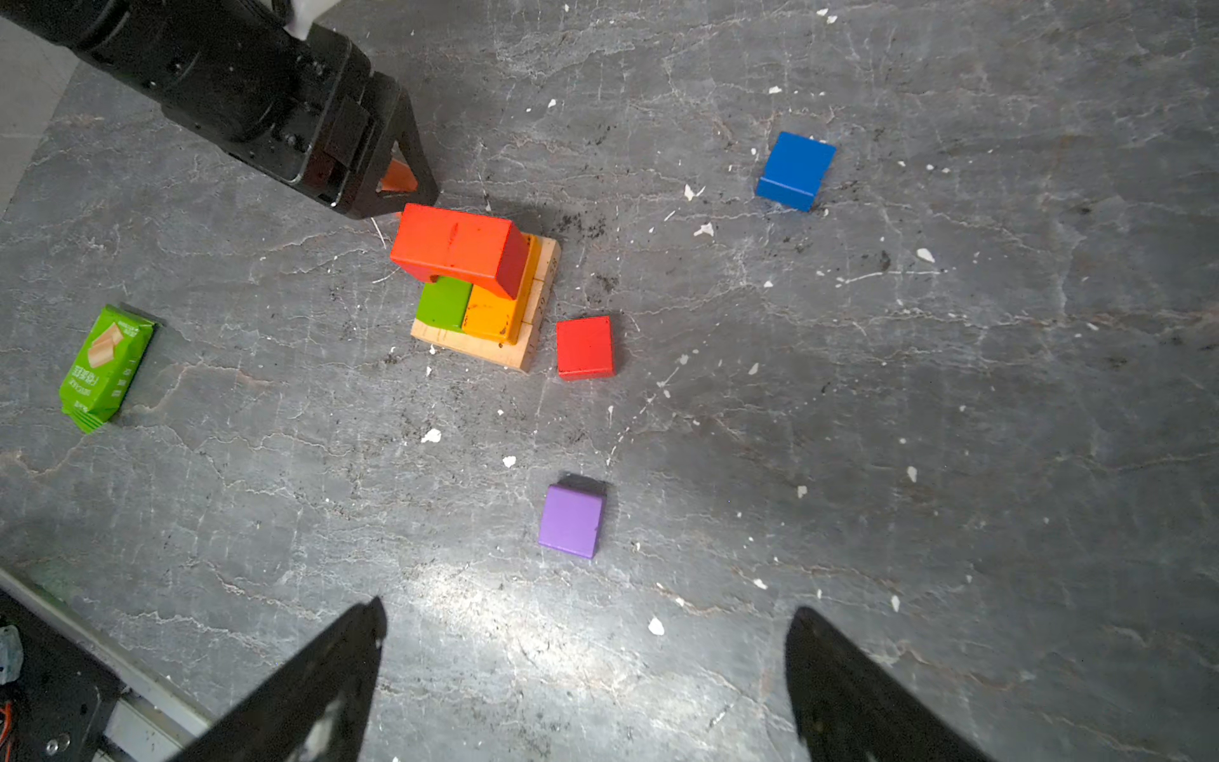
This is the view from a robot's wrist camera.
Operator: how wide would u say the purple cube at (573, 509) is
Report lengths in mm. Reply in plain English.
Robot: Width-wise, the purple cube at (573, 509) comes in at 29 mm.
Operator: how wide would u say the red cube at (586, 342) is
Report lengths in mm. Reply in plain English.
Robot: Width-wise, the red cube at (586, 342) comes in at 30 mm.
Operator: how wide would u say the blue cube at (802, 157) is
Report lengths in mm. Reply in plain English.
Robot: Width-wise, the blue cube at (802, 157) comes in at 29 mm.
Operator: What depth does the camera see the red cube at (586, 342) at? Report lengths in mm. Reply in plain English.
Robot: The estimated depth of the red cube at (586, 342) from the camera is 234 mm.
